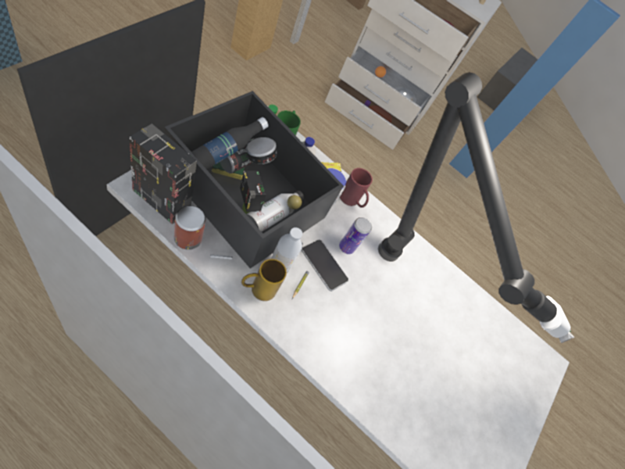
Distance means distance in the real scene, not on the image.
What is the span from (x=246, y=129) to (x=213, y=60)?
5.503 feet

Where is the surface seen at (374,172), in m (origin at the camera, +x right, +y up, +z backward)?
(0.358, 0.358, -2.673)

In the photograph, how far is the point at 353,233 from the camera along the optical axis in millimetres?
1292

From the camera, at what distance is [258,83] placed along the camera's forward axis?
2.760 m

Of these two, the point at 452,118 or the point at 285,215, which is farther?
the point at 285,215

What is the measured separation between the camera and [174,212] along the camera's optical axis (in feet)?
3.990

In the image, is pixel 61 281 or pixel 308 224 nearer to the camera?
pixel 61 281

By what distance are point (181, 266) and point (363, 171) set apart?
1.013 metres

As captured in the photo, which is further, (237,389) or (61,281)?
(61,281)

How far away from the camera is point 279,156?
4.657ft

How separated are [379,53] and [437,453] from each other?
2173 mm

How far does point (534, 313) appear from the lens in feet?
3.375

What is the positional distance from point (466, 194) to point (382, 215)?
1.497 metres

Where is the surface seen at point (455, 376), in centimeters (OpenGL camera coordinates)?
(39.7, -39.3, -128.3)

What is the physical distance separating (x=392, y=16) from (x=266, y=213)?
1552 mm

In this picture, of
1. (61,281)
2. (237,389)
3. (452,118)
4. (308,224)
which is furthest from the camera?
(308,224)

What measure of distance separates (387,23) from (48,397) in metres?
2.290

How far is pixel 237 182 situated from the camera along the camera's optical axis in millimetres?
1391

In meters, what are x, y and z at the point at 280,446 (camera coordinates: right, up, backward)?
(-0.054, -0.359, -0.784)

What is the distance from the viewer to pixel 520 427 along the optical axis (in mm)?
1262

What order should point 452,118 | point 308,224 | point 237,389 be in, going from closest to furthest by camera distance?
point 237,389 < point 452,118 < point 308,224

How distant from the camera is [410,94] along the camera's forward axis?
2.784m

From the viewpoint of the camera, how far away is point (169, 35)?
1.481 m
